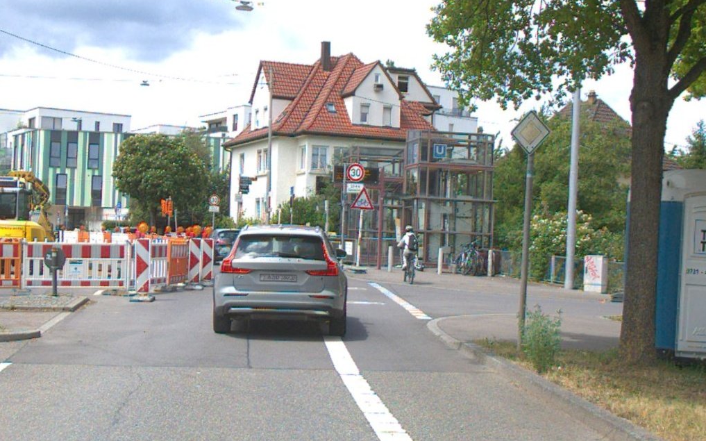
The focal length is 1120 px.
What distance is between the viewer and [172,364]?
39.5 feet

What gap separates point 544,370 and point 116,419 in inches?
187

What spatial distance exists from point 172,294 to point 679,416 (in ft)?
53.3

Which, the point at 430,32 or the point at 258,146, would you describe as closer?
the point at 430,32

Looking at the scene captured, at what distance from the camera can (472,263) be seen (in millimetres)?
40065

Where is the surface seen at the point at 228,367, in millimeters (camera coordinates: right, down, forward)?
(-1320, 1489, 11811)

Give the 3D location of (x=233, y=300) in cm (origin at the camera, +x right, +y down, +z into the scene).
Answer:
(-155, 99, 1449)

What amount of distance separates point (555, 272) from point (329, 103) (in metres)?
37.8

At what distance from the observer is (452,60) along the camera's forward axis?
15315 millimetres

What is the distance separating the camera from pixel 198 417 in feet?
28.6

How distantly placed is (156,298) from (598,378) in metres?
12.3

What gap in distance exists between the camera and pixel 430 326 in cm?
1738

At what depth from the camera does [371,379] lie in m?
11.3

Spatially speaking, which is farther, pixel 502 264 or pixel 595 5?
pixel 502 264

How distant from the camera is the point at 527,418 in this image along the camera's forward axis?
928 cm

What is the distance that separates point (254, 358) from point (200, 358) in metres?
0.63

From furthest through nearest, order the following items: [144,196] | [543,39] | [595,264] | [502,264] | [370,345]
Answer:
1. [144,196]
2. [502,264]
3. [595,264]
4. [543,39]
5. [370,345]

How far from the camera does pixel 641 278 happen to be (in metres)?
12.8

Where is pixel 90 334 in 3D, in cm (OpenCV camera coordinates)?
(-355, 147, 1493)

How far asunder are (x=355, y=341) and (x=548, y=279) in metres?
23.7

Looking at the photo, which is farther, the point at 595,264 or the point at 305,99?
the point at 305,99

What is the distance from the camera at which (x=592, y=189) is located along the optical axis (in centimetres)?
5494

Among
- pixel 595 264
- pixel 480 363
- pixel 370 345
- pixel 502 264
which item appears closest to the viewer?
pixel 480 363
